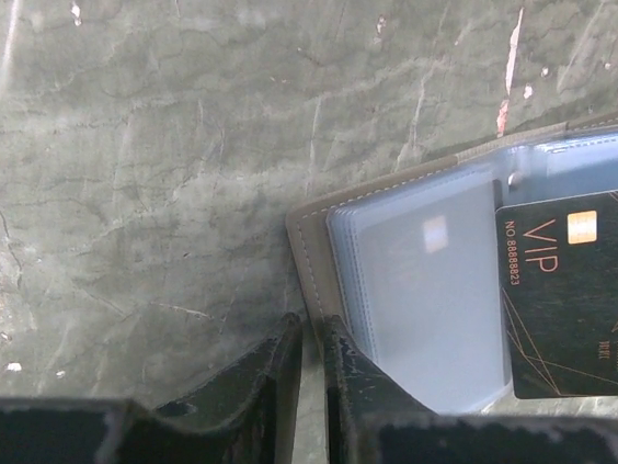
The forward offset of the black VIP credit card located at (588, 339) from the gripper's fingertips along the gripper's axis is 0.7 centimeters.
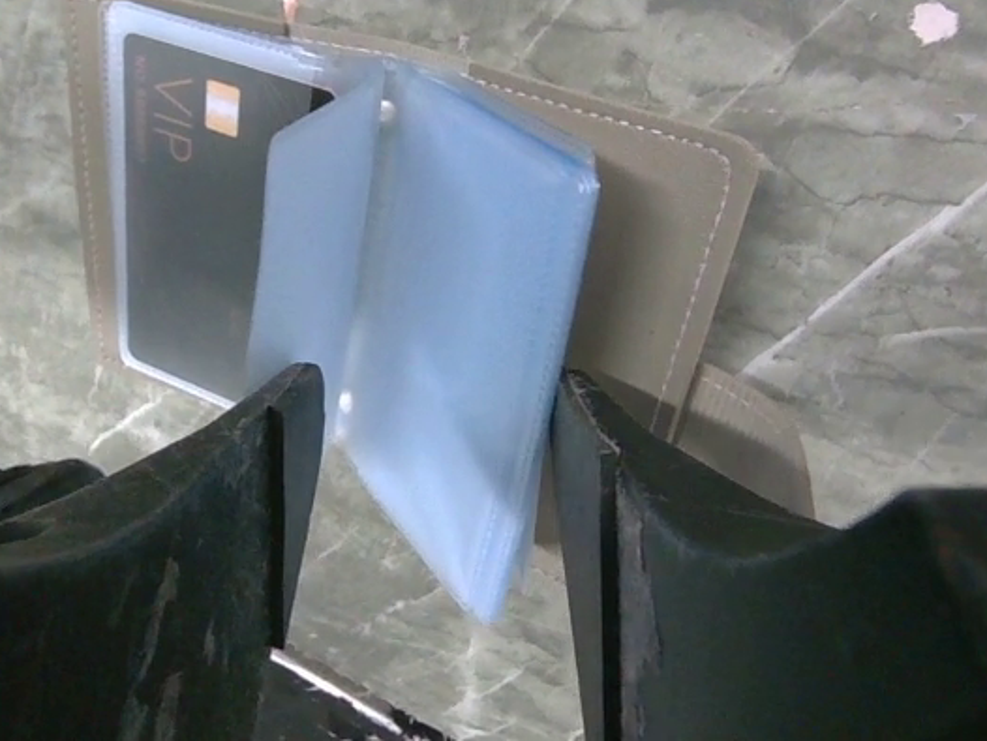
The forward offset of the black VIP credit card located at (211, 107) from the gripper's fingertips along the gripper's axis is 6.1 centimeters.
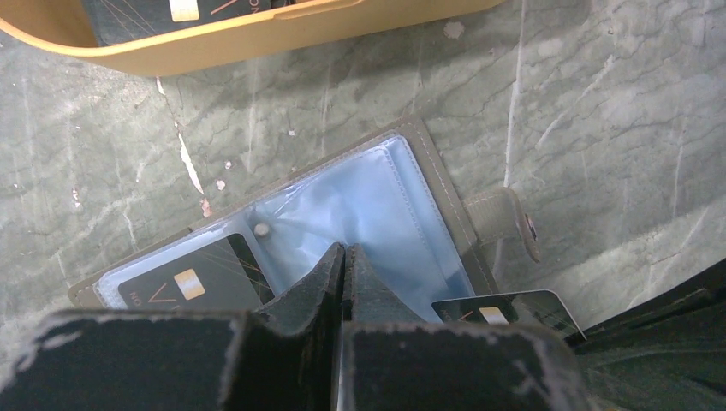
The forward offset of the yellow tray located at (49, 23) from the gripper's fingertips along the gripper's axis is 3.8 centimeters.
